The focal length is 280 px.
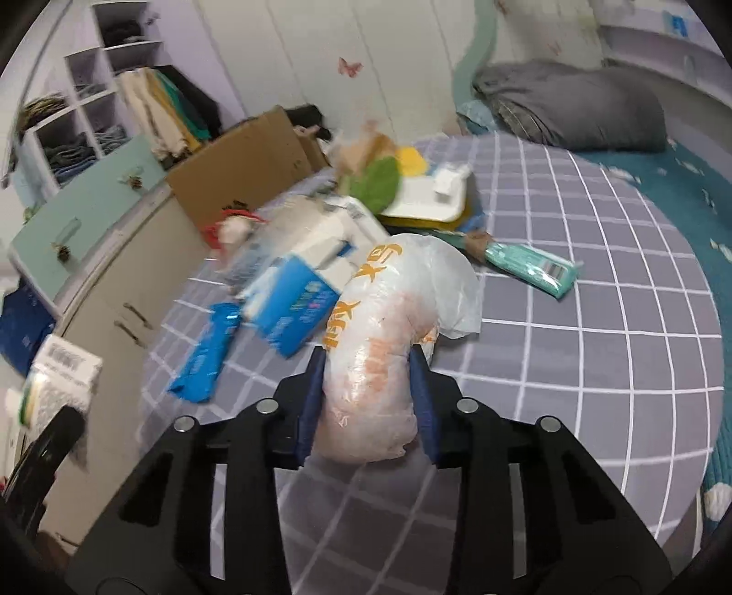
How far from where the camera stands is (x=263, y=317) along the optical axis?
0.189 meters

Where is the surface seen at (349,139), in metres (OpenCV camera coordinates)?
(-0.093, -0.740, 1.343)

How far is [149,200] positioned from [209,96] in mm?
717

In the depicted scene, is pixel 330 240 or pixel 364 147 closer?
pixel 330 240

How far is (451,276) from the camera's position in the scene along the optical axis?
147 mm

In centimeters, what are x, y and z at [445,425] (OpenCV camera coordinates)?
(2.2, 4.2, 7.2)

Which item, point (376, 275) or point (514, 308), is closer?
point (376, 275)

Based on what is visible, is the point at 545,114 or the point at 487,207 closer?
the point at 487,207

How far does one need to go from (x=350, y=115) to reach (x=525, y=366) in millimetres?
1548

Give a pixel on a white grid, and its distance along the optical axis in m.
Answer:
[595, 321], 0.133 m

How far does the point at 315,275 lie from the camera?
19.7 centimetres

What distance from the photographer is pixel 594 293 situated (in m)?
0.145

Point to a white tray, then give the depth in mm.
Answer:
(430, 202), 202 mm

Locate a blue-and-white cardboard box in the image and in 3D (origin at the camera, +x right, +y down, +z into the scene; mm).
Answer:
(297, 297), at (-49, 11, 192)

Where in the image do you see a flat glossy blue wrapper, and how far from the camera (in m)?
(206,352), 0.213 m

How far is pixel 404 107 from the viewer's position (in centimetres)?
131.7

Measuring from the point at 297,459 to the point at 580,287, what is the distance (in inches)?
7.58

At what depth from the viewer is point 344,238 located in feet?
0.677

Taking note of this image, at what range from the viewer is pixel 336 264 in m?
0.204

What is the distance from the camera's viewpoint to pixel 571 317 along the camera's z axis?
14.3 cm

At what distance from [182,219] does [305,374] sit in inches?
44.46
